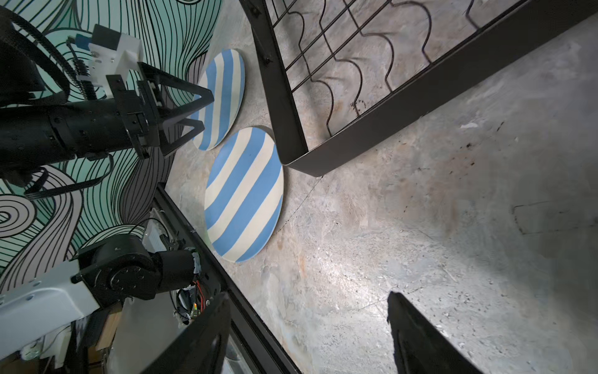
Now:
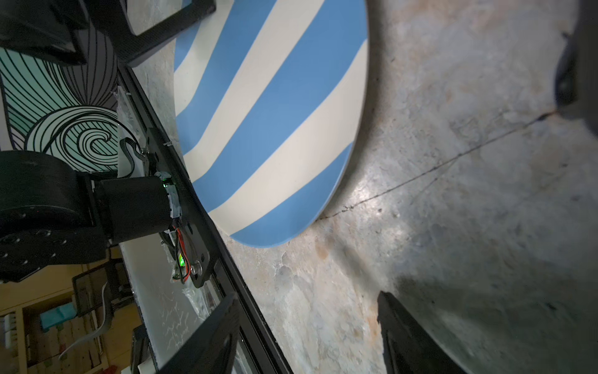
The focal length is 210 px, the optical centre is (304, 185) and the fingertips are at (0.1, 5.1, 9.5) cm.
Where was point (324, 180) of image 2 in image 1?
[276, 212]
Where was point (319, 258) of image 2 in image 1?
[279, 250]
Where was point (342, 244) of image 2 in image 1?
[287, 237]
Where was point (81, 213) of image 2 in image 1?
[152, 263]
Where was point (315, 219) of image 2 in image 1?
[273, 231]
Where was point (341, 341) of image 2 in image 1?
[293, 287]
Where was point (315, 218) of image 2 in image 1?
[273, 230]
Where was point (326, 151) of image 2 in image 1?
[274, 204]
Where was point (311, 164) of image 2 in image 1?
[269, 212]
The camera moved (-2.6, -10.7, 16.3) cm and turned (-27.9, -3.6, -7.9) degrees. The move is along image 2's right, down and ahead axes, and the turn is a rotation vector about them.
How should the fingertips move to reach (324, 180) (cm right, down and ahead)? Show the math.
Same point in image 1: (276, 212)
Lens distortion: small
With the camera's turn undone = (276, 212) rotated by (27.9, 3.6, 7.9) degrees = (292, 103)
Disparity in y = 103 - 180 = -77 px
Pixels from centre = 103 - 185 = -82 px
Depth = (focal length × move down - pixels from centre × move ahead) / disparity = (210 × (-10.7) - (-82) × 16.3) / (-77) = (-2247 - (-1336.6)) / (-77) = -910.4 / (-77) = 11.8 cm
Right of the camera = (x - centre x) × depth / focal length = (324 - 304) × 11.8 / 210 = 1.1 cm
Down from the camera = (y - centre y) × depth / focal length = (180 - 185) × 11.8 / 210 = -0.3 cm
From the fingertips = (right, down, depth) - fingertips = (1.1, -0.3, 11.8) - (0.1, 5.1, 9.5) = (1.0, -5.4, 2.3) cm
Would closing now pinch that exact spot? no
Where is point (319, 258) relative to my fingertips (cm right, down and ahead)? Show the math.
Same point in image 1: (279, 250)
Lens distortion: small
With the camera's turn undone = (279, 250) rotated by (27.9, 3.6, 7.9) degrees = (292, 143)
Disparity in y = 143 - 258 = -115 px
Pixels from centre = 143 - 185 = -42 px
Depth = (focal length × move down - pixels from centre × move ahead) / disparity = (210 × (-10.7) - (-42) × 16.3) / (-115) = (-2247 - (-684.6)) / (-115) = -1562.4 / (-115) = 13.6 cm
Right of the camera ≈ 1.0 cm
Down from the camera ≈ 4.4 cm
From the fingertips = (right, down, depth) - fingertips = (1.0, 4.4, 13.6) - (0.1, 5.1, 9.5) = (0.9, -0.7, 4.1) cm
Would closing now pinch that exact spot? no
